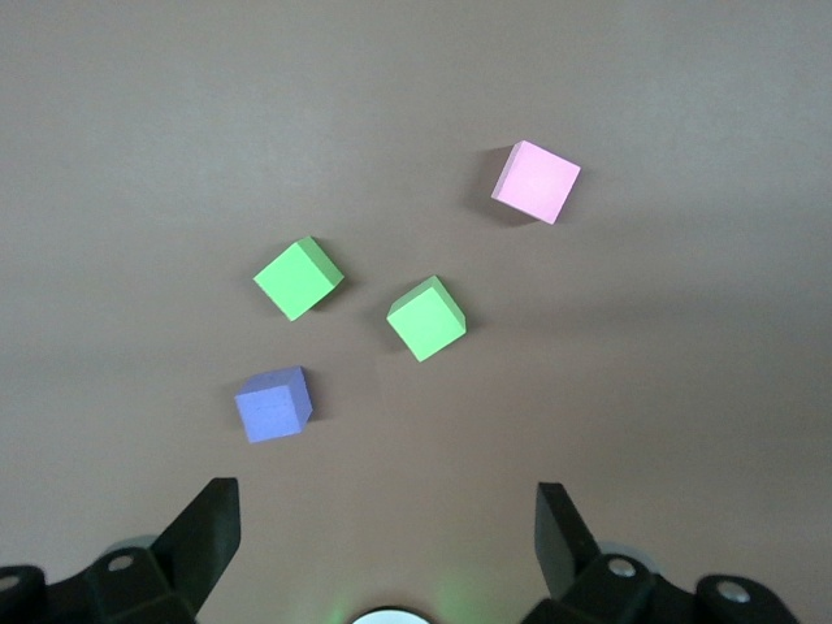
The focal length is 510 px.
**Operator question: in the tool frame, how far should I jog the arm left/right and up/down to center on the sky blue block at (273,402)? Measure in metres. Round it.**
0.15 metres left, then 0.07 metres down

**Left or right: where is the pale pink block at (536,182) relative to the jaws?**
right

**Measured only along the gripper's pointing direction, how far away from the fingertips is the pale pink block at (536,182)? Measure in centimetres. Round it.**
34 centimetres

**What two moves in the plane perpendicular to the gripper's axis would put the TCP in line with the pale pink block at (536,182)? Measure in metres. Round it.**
0.12 metres right, then 0.16 metres up

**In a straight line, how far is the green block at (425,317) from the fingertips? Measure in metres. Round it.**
0.36 metres

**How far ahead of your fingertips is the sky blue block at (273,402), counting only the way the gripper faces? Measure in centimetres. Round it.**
39 centimetres

